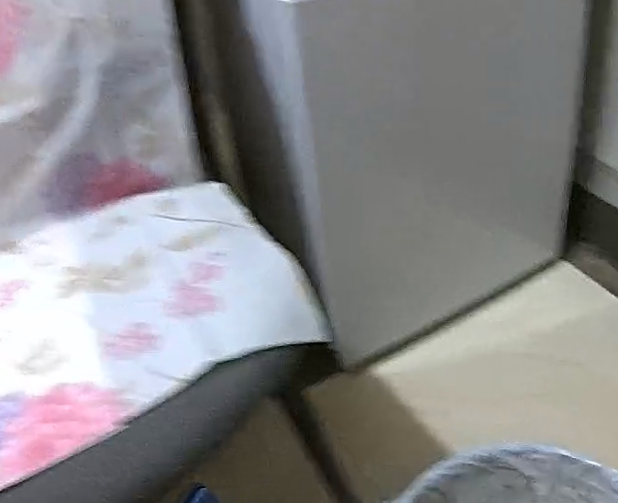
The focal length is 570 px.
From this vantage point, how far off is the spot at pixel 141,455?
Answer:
31.7 centimetres
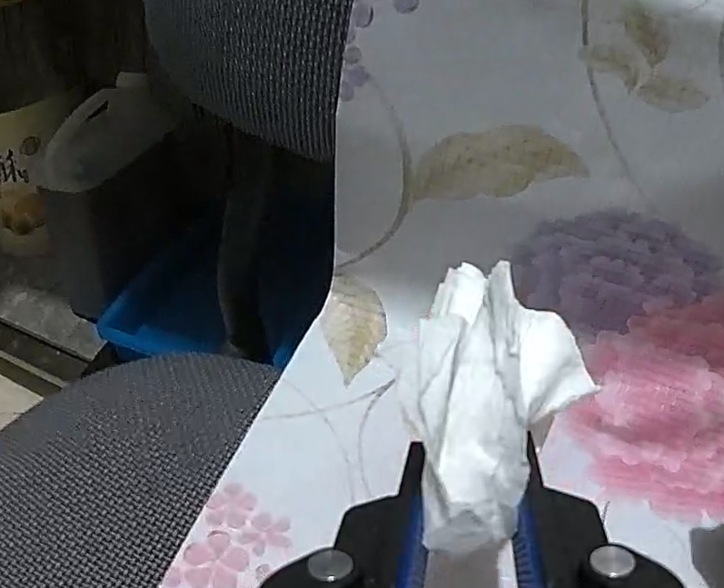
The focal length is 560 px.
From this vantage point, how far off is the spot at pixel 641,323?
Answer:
19.5 centimetres
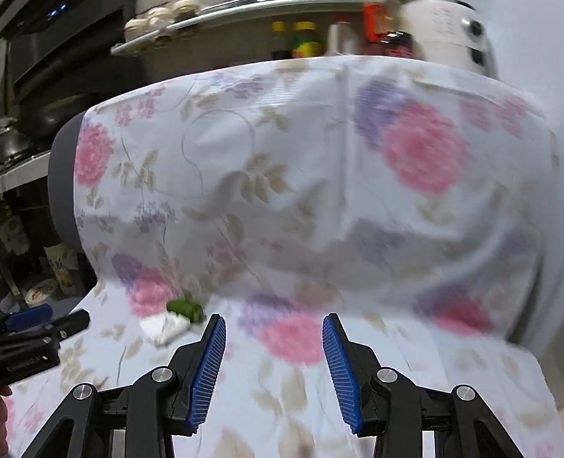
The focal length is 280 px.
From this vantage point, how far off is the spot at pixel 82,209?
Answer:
39.5 centimetres
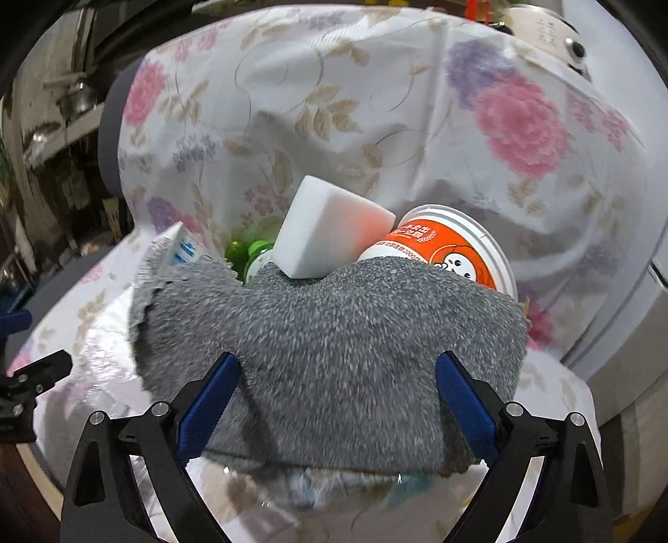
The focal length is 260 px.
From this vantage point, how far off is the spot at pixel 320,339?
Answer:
11.1 centimetres
